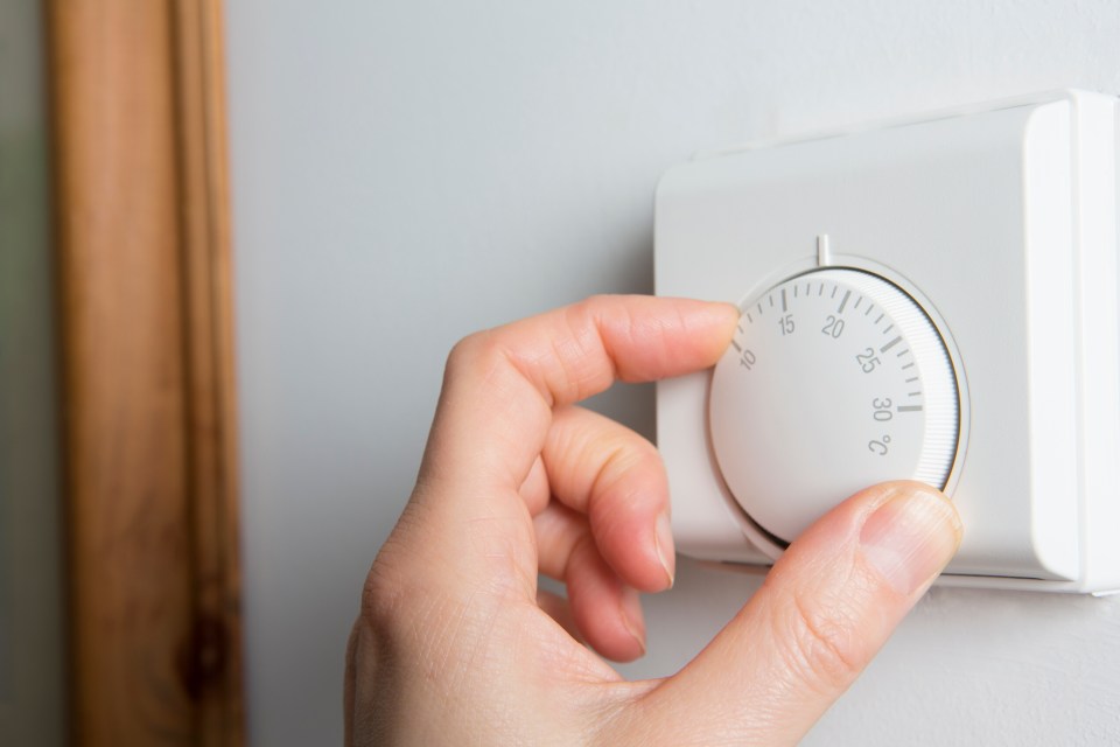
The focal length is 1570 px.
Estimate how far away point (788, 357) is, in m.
0.284
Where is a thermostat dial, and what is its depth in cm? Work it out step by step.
Position in the image: (830, 398)
Endpoints: (734, 496), (921, 307)
Size in pixels = sqrt((921 - 734)^2 + (496 - 307)^2) = 266 px
Real size ≈ 4.7 cm
Distance from the camera = focal length * real size / size in pixels = 1570 * 4.7 / 266 = 27.7 cm
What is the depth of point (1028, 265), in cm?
26.0
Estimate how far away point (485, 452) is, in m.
0.300
